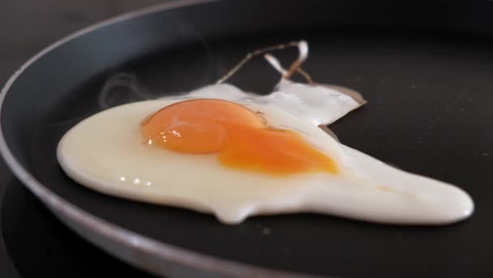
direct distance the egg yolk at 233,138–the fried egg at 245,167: 0.014 meters
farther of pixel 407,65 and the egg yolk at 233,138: Pixel 407,65
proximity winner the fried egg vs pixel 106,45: The fried egg
